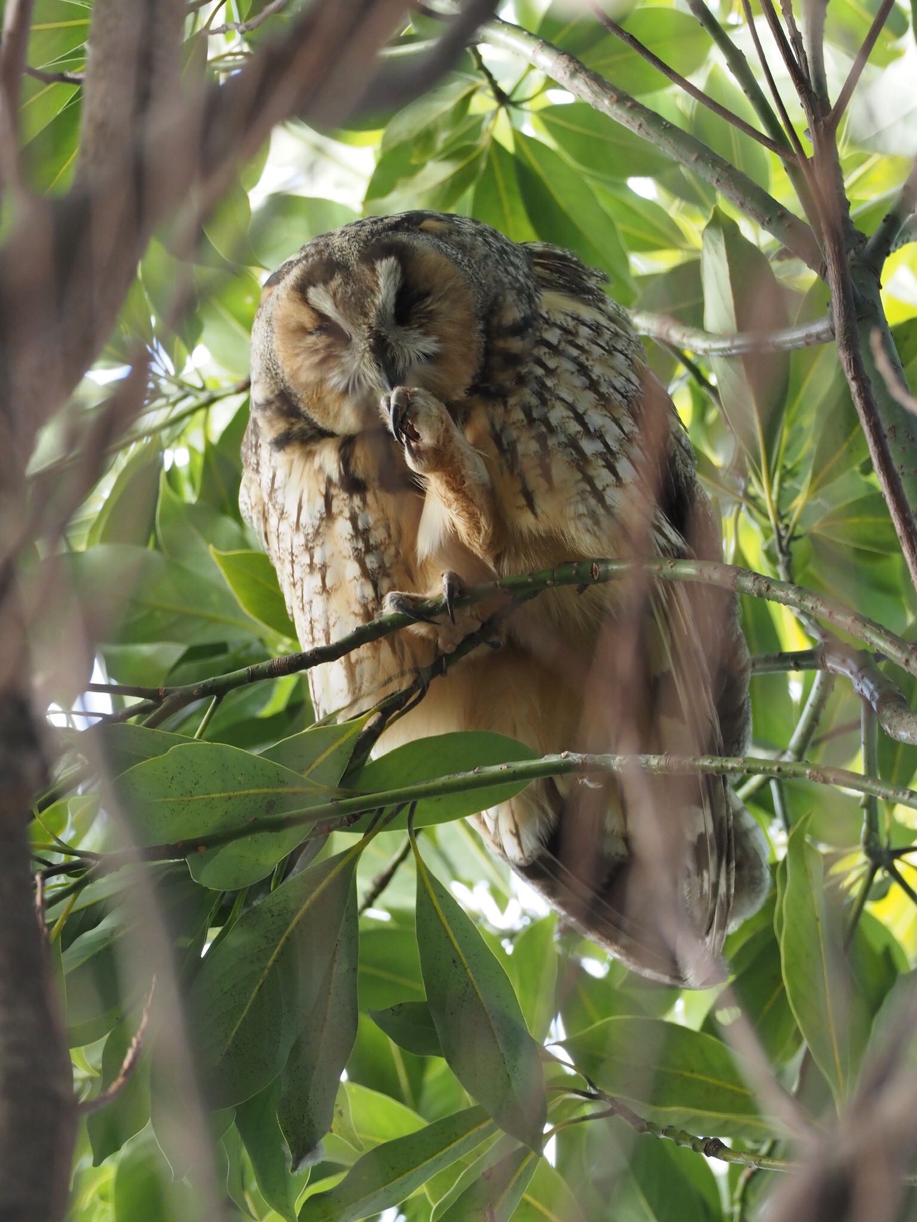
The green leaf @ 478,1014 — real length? 0.119 m.
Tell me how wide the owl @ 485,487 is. 0.202 m.
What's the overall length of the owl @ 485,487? 0.387 m.
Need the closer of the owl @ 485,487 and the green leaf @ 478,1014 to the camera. The green leaf.
